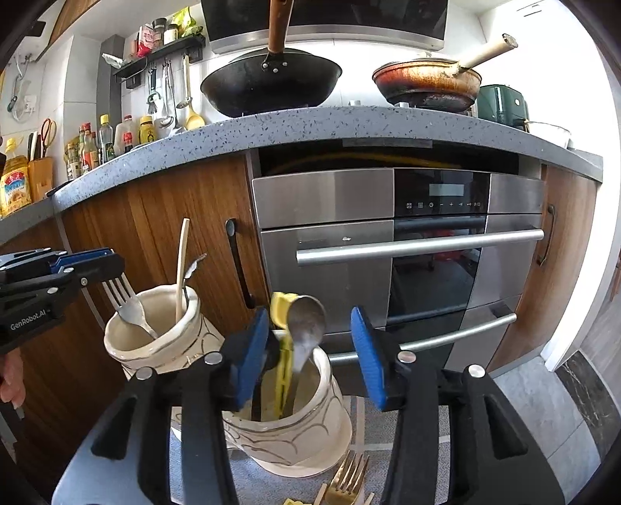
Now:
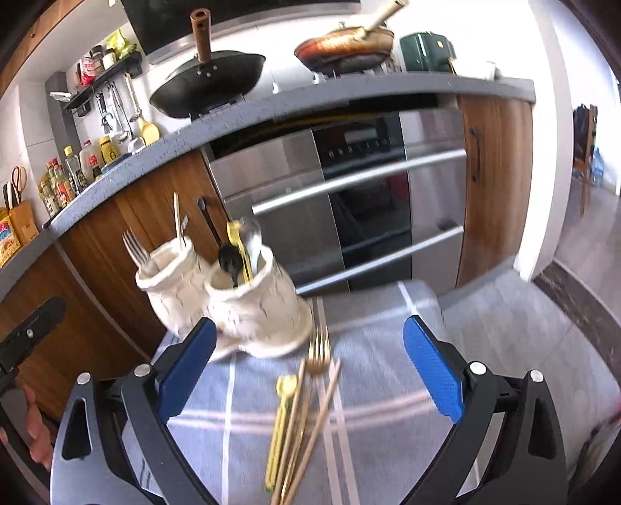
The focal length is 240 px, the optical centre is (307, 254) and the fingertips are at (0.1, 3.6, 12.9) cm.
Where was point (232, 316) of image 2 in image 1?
[241, 439]
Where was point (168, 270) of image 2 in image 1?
[151, 349]
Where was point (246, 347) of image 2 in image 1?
[251, 457]
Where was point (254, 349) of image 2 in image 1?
[262, 463]
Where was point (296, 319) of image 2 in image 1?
[332, 445]
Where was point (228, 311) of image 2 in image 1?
[237, 434]
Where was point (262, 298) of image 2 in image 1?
[298, 432]
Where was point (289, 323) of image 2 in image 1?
[323, 450]
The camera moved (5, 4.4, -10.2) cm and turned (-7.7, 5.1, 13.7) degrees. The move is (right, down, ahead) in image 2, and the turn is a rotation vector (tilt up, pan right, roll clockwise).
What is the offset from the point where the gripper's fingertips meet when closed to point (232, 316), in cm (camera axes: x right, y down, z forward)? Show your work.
In image 1: (241, 439)
Lens distortion: too large to triangulate
Depth: about 22.2 cm
Right of the camera: about -7.4 cm
Down from the camera: about 6.0 cm
From the fingertips = (right, down, depth) - fingertips = (-7.4, 6.0, 22.2) - (0.1, 3.6, 12.9) = (-7.5, 2.4, 9.3) cm
Would closing now pinch that exact spot? no
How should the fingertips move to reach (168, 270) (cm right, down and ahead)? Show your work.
In image 1: (151, 349)
Lens distortion: too large to triangulate
Depth: about 20.9 cm
Right of the camera: about -13.8 cm
Down from the camera: about 1.6 cm
From the fingertips = (right, down, depth) - fingertips = (-13.8, 1.6, 20.9) - (0.1, 3.6, 12.9) = (-13.9, -2.0, 8.0) cm
Would closing now pinch that exact spot? no
